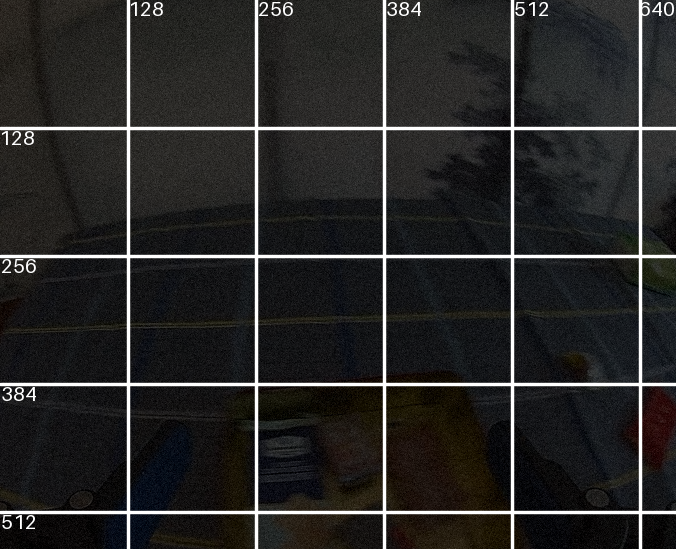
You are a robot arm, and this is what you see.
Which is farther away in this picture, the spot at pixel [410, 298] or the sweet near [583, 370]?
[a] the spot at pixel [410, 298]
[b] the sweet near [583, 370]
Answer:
[a] the spot at pixel [410, 298]
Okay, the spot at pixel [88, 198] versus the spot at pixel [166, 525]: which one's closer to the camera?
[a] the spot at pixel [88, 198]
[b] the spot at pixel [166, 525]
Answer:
[b] the spot at pixel [166, 525]
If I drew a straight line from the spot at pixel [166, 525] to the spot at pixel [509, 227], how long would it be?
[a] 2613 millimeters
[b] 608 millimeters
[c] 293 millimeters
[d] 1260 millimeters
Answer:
[b] 608 millimeters
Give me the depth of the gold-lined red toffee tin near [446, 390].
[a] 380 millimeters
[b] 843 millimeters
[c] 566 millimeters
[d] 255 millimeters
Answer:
[d] 255 millimeters
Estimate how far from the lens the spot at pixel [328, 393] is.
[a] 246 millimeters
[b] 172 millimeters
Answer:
[a] 246 millimeters
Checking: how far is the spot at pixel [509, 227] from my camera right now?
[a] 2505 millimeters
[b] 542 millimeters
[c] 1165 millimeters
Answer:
[b] 542 millimeters
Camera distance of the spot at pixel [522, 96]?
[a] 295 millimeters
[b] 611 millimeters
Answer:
[b] 611 millimeters
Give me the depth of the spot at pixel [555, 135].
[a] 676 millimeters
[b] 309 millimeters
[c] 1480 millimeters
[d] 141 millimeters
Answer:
[a] 676 millimeters
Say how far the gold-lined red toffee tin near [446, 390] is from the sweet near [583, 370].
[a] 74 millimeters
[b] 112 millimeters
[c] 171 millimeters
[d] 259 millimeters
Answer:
[c] 171 millimeters
